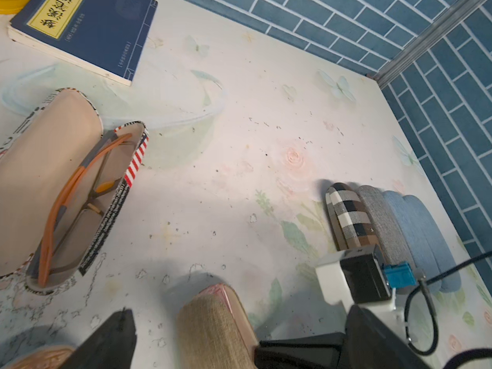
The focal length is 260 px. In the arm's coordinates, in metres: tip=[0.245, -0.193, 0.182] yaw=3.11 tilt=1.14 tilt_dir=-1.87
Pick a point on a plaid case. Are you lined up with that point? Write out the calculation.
Plaid case: at (346, 209)
Where the gripper would land, going straight down: (134, 338)
Offset right in the image ≈ 0.251 m
Offset up in the image ≈ 0.148 m
Image right, in the arm's axes = (cos(yaw), sin(yaw)) = (cos(3.11), sin(3.11)) = (-1.000, 0.032)
Image up, in the arm's axes = (-sin(yaw), cos(yaw)) = (-0.032, -1.000)
Move = offset right · image right + offset up · image up = 0.251 · (-1.000, 0.032) + 0.148 · (-0.032, -1.000) = (-0.256, -0.140) m
Target = tip + move = (0.245, -0.193) + (-0.256, -0.140) = (-0.011, -0.333) m
Length of the move = √((-0.256)² + (-0.140)²) = 0.292 m
Lined up (within 0.02 m)? 0.292 ≥ 0.02, so no
